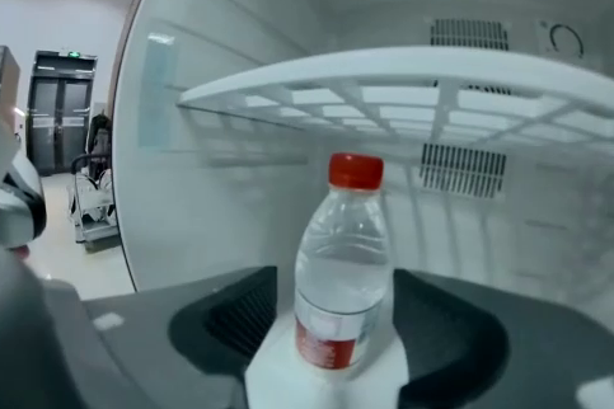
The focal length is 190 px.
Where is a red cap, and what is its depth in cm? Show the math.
Pixel: (350, 172)
Endpoints: (329, 169), (382, 174)
Size in pixels = sqrt((382 - 329)^2 + (174 - 169)^2) = 53 px
Physical size: about 2.9 cm
Distance = focal length * physical size / size in pixels = 190 * 2.9 / 53 = 10.4 cm
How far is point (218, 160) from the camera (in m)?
0.13
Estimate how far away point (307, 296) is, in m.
0.10
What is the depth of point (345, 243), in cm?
10.3
